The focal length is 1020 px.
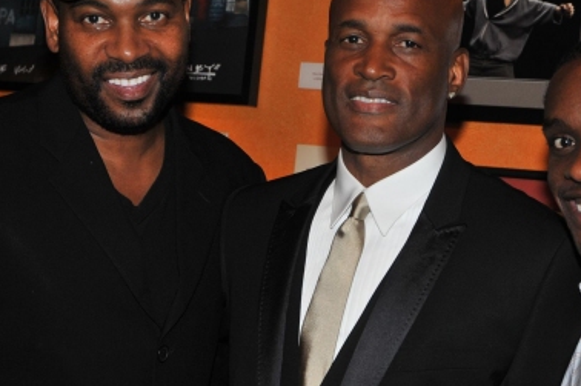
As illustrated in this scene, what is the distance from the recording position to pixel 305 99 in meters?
3.17

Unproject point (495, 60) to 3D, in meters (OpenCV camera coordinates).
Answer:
(0.58, -0.37, 2.86)

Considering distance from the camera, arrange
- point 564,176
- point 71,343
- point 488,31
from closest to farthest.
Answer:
point 564,176 → point 71,343 → point 488,31

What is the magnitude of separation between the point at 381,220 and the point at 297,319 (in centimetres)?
25

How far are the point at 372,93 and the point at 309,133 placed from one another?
3.92 ft

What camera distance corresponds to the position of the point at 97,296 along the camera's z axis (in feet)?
6.74

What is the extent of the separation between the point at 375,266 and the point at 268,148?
1.31m

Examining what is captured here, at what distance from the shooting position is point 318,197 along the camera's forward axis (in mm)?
2133

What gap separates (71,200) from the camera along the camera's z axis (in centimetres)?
209

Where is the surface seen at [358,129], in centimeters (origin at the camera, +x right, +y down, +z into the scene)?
(13, -12, 199)

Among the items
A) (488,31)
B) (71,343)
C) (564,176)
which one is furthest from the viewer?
(488,31)

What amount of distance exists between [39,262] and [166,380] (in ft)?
1.18

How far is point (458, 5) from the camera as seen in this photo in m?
2.12

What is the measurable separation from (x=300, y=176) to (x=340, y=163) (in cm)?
15

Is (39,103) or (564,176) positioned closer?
(564,176)

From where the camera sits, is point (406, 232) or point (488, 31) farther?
point (488, 31)

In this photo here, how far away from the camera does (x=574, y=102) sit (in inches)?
66.7

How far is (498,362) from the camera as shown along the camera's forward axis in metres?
1.84

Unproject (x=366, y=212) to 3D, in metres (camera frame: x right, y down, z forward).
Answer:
(0.15, 0.04, 2.00)

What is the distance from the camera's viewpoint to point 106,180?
84.0 inches

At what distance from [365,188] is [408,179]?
0.29ft

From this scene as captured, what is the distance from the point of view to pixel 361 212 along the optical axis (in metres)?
2.00
